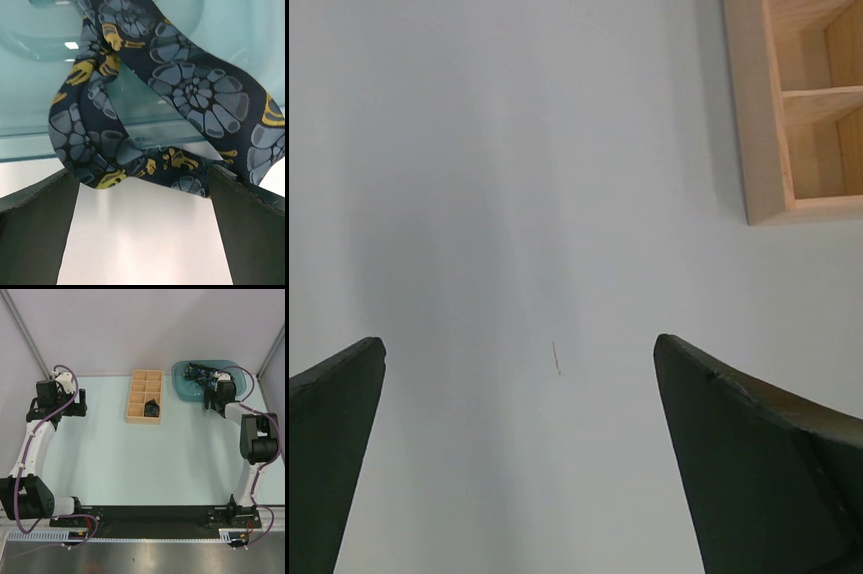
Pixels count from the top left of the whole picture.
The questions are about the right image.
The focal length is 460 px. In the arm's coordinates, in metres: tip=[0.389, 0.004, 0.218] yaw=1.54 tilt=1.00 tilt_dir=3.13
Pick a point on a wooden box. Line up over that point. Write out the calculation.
Wooden box: pixel (759, 143)
Spot straight below the gripper: (524, 345)
Error right in the image: about 0.177 m
Error up in the image: about 0.148 m
Image right, in the arm's axes = (cos(yaw), sin(yaw)) = (cos(1.54), sin(1.54)) = (0.031, 1.000)
Image up, in the arm's axes = (-sin(yaw), cos(yaw)) = (-1.000, 0.031)
Move = error right * image right + error up * image up = 0.177 * (0.031, 1.000) + 0.148 * (-1.000, 0.031) = (-0.143, 0.182) m
Goal = tip + move = (0.389, 0.004) + (-0.143, 0.182) = (0.246, 0.186) m
Distance to move = sqrt((-0.143)^2 + 0.182^2) = 0.231 m
Lined up to begin with (within 0.02 m)? 0.231 >= 0.02, so no
